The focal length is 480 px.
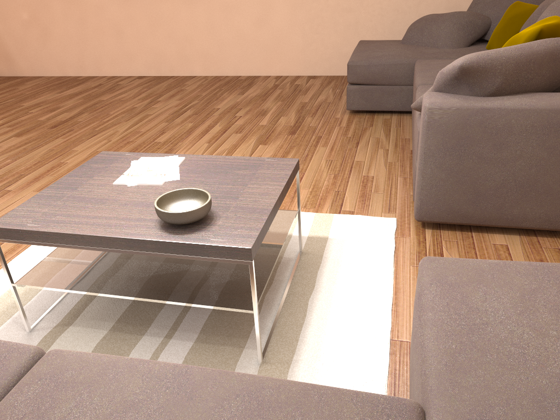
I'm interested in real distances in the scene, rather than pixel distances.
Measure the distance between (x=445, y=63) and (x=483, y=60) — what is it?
6.35ft

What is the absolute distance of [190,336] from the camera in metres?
2.12

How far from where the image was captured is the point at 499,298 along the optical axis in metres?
1.37

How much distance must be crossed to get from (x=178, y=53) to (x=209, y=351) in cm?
582

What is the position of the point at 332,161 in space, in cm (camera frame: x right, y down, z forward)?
(42, -39, 387)

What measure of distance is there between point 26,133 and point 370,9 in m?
4.30

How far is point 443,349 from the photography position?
1.22 m

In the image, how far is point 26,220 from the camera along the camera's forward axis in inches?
77.9

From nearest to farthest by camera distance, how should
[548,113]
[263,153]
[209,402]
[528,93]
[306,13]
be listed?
[209,402]
[548,113]
[528,93]
[263,153]
[306,13]

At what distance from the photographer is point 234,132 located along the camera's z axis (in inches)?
183

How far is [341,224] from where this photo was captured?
9.62 feet

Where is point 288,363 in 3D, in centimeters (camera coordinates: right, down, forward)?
(3, 62, 195)

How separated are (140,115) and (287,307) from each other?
3764 millimetres

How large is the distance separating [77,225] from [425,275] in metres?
1.32

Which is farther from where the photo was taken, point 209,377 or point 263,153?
point 263,153

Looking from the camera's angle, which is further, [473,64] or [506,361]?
[473,64]

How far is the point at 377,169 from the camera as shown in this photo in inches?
145

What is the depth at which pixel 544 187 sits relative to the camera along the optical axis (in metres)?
2.54

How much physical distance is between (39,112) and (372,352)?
5.18 metres

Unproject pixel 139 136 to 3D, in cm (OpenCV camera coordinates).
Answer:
(-136, -70, 467)

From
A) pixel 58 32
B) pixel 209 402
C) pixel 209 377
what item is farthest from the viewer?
pixel 58 32

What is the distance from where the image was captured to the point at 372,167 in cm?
371

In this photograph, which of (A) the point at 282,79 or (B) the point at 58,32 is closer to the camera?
(A) the point at 282,79
